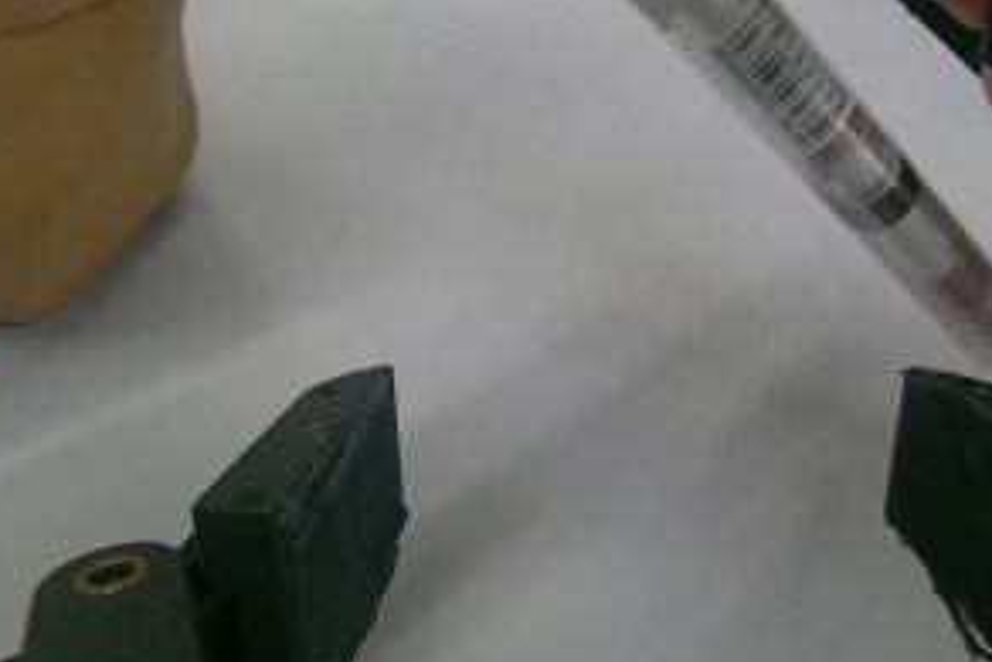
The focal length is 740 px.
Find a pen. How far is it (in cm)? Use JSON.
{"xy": [738, 39], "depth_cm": 8.1}
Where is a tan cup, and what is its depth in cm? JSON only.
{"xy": [22, 106], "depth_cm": 9.5}
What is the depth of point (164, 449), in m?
0.130
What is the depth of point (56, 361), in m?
0.129
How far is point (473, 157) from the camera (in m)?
0.195
